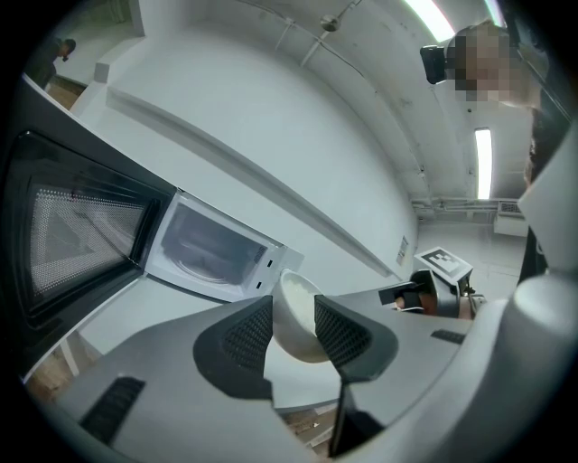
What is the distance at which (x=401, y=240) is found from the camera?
2320 mm

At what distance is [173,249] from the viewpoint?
39.4 cm

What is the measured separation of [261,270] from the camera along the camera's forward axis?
16.24 inches

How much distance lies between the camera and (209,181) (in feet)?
3.323

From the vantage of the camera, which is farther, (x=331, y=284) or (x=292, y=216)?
(x=331, y=284)

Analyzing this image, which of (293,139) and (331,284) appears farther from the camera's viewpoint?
(331,284)

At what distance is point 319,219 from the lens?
1487 millimetres

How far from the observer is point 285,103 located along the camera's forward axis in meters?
1.074

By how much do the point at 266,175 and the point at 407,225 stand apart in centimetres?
307.0

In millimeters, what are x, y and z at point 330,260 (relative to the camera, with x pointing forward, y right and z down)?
(1621, 492, 379)

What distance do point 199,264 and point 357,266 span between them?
6.553 feet

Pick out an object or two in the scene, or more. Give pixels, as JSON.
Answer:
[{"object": "bowl", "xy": [295, 311]}]

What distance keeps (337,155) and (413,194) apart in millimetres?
2242

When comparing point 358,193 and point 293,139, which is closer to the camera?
point 293,139

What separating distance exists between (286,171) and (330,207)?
0.587m

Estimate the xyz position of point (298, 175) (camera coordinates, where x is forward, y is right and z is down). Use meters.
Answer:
(1.211, 0.077, -0.505)

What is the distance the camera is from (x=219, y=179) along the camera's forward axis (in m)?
1.048

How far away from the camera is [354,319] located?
67mm
